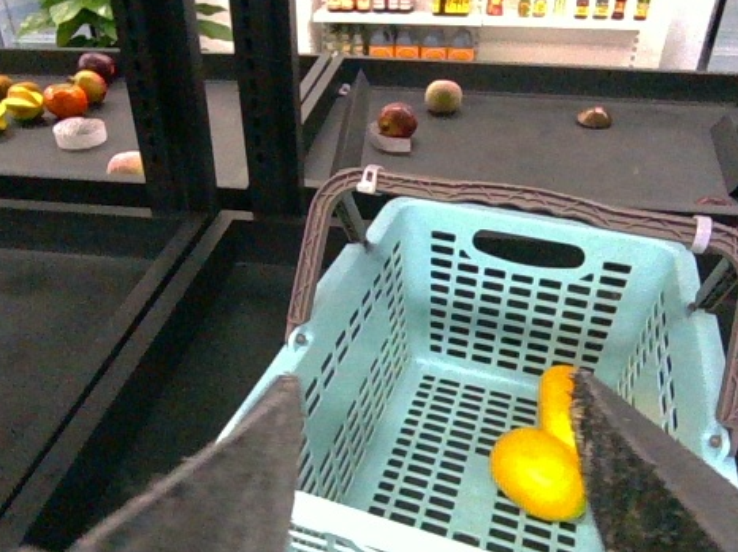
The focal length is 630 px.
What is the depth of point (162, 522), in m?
0.07
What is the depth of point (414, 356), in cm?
69.8
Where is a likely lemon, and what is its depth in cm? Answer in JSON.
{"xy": [534, 467], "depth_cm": 52.0}
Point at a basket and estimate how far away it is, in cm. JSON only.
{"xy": [433, 336], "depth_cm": 69.0}
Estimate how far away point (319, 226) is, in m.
0.44
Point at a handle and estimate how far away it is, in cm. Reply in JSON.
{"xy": [724, 241], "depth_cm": 36.5}
